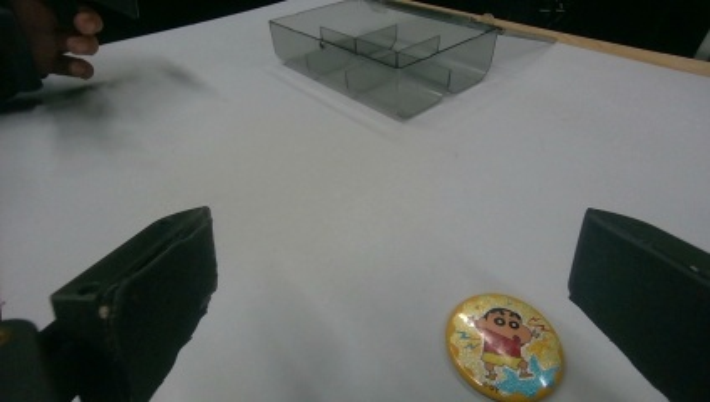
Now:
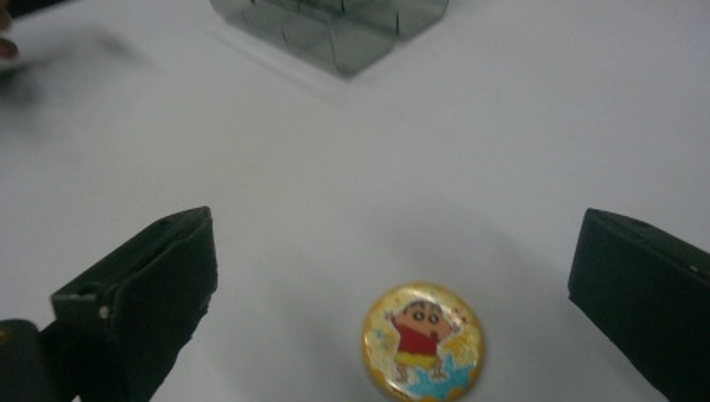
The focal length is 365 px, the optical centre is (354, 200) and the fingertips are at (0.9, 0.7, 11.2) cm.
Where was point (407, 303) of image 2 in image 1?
[487, 309]
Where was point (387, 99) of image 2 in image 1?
[443, 141]
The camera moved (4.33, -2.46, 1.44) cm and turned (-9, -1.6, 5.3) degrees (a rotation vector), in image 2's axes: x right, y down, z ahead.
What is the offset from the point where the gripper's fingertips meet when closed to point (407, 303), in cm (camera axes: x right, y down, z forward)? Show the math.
Match in image 1: (487, 309)
Lens distortion: small
Corrected for the turn = (487, 309) rotated by (9, 1.6, -5.3) degrees = (501, 237)
Shift in x = 501 - 407 = 94 px
Pixels from centre = 501 - 354 = 147 px
Depth = (focal length · move right - pixels from centre · move ahead) / shift = (365 · 4.33 - 147 · 1.44) / 94 = (1580.45 - 211.68) / 94 = 1368.77 / 94 = 14.6 cm
Right of the camera = (x - centre x) · depth / focal length = (407 - 354) · 14.6 / 365 = 2.1 cm
Down from the camera = (y - centre y) · depth / focal length = (303 - 200) · 14.6 / 365 = 4.1 cm
Offset = (right, down, depth) - fingertips = (2.1, 4.1, 14.6) - (0.9, 0.7, 11.2) = (1.2, 3.4, 3.4) cm
Between the fingers? no
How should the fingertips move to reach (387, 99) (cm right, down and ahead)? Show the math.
Match in image 1: (443, 141)
Lens distortion: small
Corrected for the turn = (443, 141) rotated by (9, 1.6, -5.3) degrees = (449, 71)
Shift in x = 449 - 387 = 62 px
Pixels from centre = 449 - 354 = 95 px
Depth = (focal length · move right - pixels from centre · move ahead) / shift = (365 · 4.33 - 95 · 1.44) / 62 = (1580.45 - 136.8) / 62 = 1443.65 / 62 = 23.3 cm
Right of the camera = (x - centre x) · depth / focal length = (387 - 354) · 23.3 / 365 = 2.1 cm
Down from the camera = (y - centre y) · depth / focal length = (99 - 200) · 23.3 / 365 = -6.4 cm
Offset = (right, down, depth) - fingertips = (2.1, -6.4, 23.3) - (0.9, 0.7, 11.2) = (1.2, -7.1, 12.1) cm
Between the fingers? no
